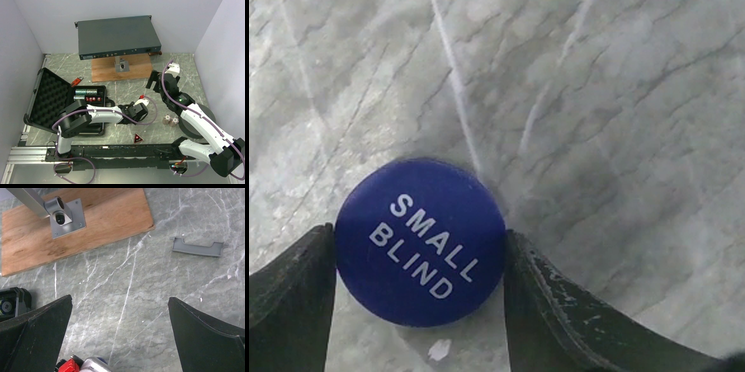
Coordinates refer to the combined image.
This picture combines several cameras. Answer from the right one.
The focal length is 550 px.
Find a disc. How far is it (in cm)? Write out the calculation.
Pixel: (419, 240)
Edge pixels: (420, 157), (420, 326)
Apparent size = 326 − 157 = 169 px
Real size ≈ 4.8 cm
Depth = focal length × real size / apparent size = 550 × 4.8 / 169 = 15.6 cm
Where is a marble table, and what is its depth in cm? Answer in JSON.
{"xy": [694, 60], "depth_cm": 13.7}
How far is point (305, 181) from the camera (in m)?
0.157
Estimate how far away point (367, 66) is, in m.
0.148
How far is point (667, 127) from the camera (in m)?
0.141
